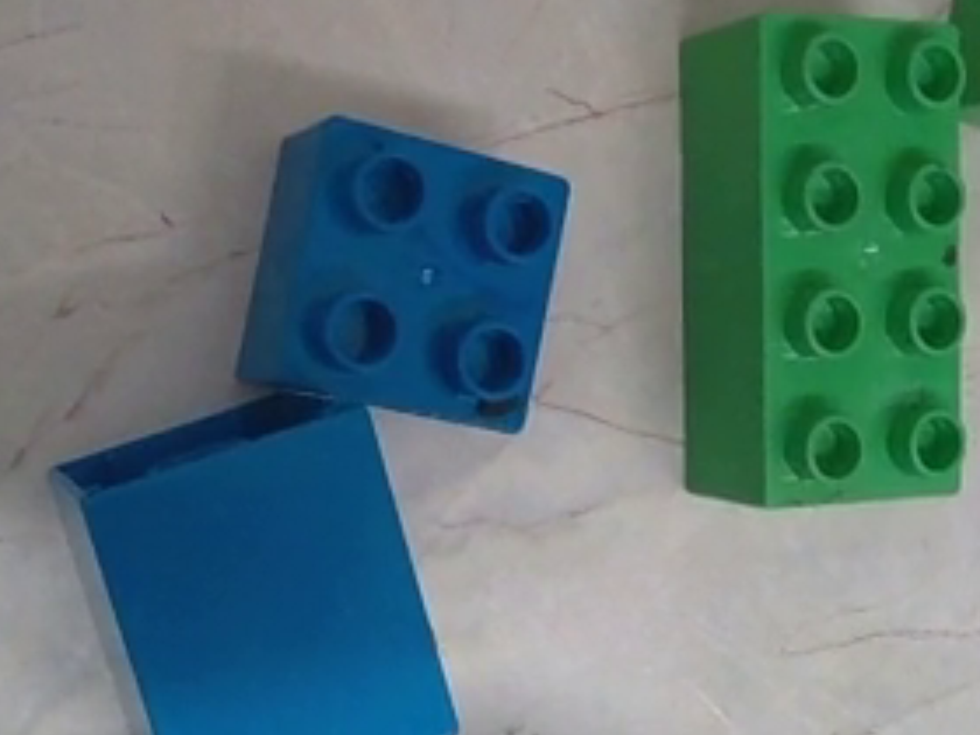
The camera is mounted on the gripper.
Input: Suppose the blue lego @ (x=400, y=292) is dragged straight away from the green lego @ (x=813, y=117). Which way does it move in the camera's view, right or left?
Output: left
Input: Which side of the green lego @ (x=813, y=117), left or right as the camera sees it, would you poke so that it slides farther from the blue lego @ (x=400, y=292)?
Output: left
